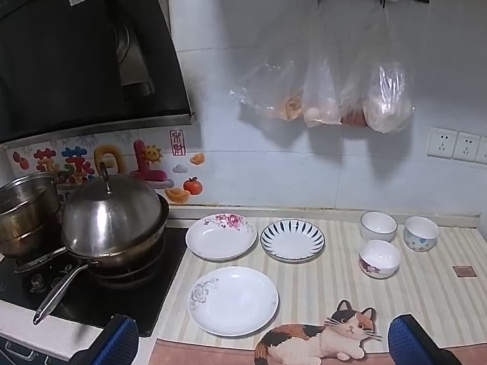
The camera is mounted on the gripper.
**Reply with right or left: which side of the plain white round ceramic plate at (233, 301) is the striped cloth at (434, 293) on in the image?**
Right.

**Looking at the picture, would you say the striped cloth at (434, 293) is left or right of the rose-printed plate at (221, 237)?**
Right.

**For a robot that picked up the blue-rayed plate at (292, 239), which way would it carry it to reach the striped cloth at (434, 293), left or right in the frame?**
Right.

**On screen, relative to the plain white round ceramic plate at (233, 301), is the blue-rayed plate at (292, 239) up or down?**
Up.

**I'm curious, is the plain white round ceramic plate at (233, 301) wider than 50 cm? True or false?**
False.

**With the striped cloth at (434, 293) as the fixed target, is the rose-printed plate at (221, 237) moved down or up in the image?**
Down.

